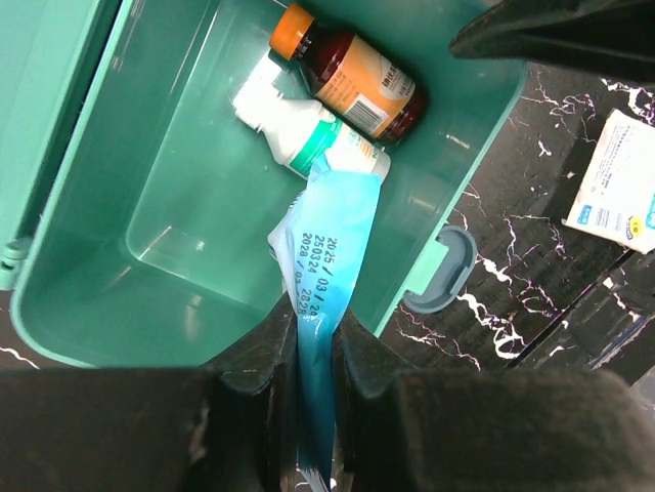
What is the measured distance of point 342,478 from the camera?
0.07 metres

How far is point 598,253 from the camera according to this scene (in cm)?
34.8

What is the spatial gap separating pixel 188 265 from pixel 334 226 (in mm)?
217

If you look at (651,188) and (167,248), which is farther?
(651,188)

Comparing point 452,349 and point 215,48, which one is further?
point 452,349

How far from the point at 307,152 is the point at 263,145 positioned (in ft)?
0.17

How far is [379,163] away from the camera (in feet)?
0.84

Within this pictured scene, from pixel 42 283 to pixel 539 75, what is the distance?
13.61 inches

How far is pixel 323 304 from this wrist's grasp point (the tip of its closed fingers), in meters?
0.04

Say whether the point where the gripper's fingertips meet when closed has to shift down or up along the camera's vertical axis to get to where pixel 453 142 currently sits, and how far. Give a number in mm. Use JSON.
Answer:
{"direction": "up", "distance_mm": 73}

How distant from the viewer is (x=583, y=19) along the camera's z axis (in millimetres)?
130

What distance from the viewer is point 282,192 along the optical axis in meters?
0.29

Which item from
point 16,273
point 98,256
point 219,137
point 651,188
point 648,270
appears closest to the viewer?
point 16,273

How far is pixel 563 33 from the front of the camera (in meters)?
0.14

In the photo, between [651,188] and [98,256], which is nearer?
[98,256]

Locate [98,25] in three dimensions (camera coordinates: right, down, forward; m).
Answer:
(-0.083, -0.084, 0.148)

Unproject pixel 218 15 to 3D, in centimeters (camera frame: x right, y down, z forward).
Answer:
(-6.5, -14.8, 25.4)

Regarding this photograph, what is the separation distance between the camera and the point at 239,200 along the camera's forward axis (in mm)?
290

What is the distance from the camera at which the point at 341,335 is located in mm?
99

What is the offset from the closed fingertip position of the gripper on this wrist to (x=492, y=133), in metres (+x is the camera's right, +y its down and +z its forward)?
(0.078, -0.070, 0.027)

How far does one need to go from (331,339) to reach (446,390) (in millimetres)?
72

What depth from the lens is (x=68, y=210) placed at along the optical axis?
6.86 inches

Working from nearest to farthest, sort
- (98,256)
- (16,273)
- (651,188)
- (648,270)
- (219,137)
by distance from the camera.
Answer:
(16,273)
(98,256)
(219,137)
(651,188)
(648,270)

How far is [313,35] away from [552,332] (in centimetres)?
32.7

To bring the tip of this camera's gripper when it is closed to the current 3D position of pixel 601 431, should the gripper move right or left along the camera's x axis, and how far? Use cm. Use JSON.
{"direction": "right", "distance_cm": 2.4}

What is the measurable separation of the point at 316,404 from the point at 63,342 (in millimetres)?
145

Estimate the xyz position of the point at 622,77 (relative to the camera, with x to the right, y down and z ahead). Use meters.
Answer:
(0.108, -0.061, 0.142)
